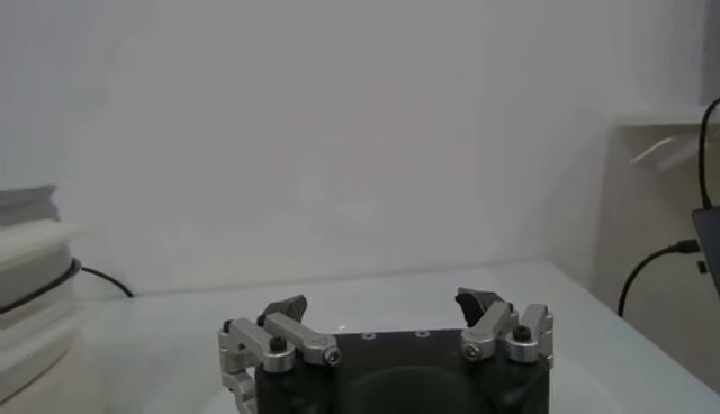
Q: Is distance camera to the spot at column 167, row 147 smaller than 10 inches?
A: No
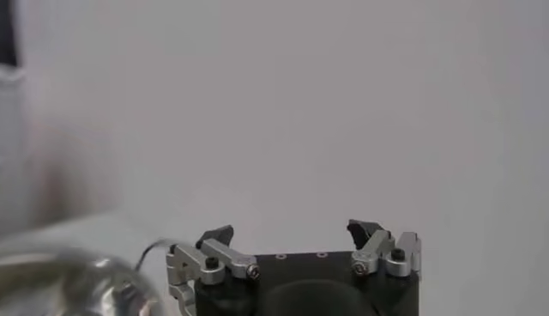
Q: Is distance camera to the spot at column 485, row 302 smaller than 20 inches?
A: Yes
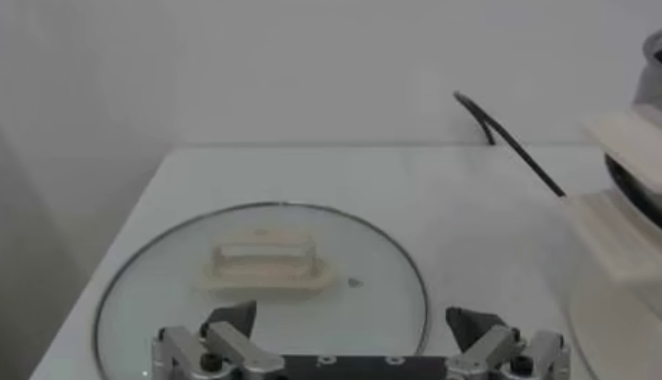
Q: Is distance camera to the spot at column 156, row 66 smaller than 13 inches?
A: No
